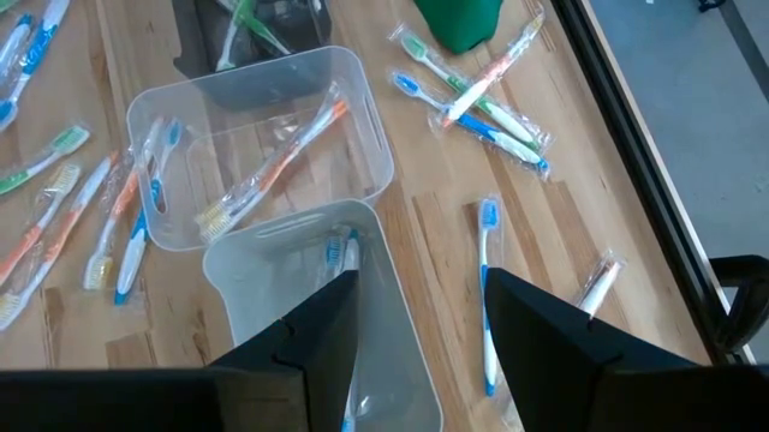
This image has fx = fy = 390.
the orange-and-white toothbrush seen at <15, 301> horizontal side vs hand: left
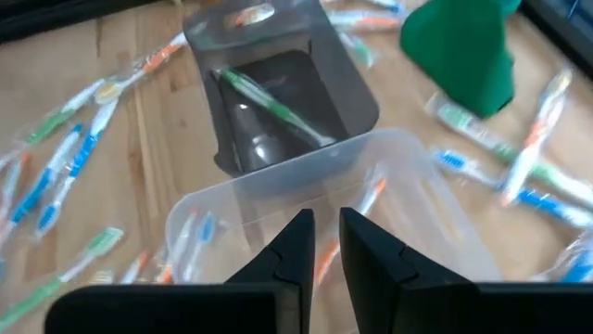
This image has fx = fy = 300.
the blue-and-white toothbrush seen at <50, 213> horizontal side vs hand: left
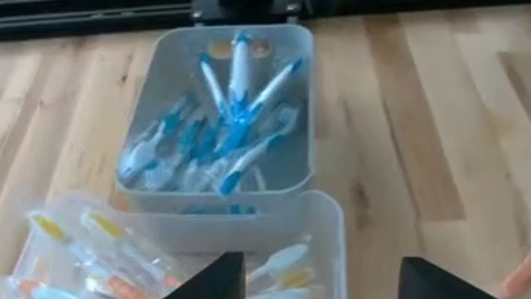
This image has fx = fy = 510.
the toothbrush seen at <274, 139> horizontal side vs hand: left
